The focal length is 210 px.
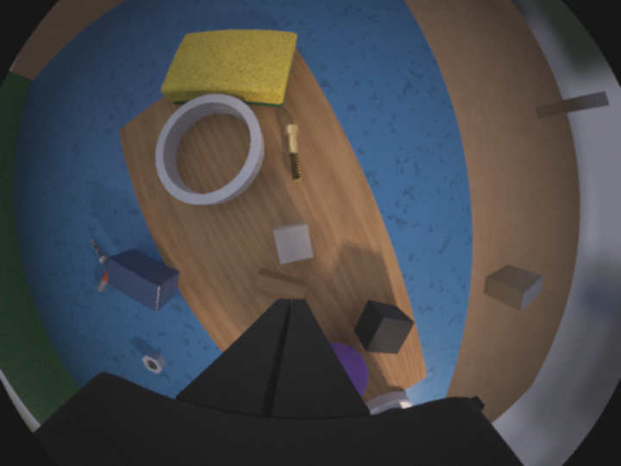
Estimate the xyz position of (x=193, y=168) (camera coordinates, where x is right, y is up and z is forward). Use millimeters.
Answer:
(-103, 57, 163)

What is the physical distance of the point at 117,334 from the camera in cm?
17.3

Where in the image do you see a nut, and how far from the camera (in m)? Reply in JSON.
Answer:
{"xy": [156, 359], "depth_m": 0.171}

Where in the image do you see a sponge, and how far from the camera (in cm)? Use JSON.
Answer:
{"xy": [232, 66], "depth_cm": 12.7}

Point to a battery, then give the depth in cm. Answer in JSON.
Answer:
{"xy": [103, 282], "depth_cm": 15.4}

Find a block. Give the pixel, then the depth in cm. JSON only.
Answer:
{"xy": [293, 242], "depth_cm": 15.7}

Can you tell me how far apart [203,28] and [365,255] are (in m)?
0.311

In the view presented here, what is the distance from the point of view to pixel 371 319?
180mm

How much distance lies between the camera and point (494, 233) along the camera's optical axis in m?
1.023

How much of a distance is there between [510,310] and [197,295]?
2.178m

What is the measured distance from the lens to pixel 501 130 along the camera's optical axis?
943 mm

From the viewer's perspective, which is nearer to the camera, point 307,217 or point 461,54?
point 307,217

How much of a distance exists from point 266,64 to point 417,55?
189 millimetres

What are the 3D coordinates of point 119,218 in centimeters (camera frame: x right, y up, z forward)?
(-19.9, 1.5, 15.9)

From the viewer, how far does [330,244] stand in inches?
7.38

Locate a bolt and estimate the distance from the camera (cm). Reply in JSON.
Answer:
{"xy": [293, 150], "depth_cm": 16.3}

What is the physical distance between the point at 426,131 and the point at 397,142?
0.044m

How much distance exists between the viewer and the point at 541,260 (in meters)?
1.191

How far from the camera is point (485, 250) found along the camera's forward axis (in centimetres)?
102.6

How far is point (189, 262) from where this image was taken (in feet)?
0.570
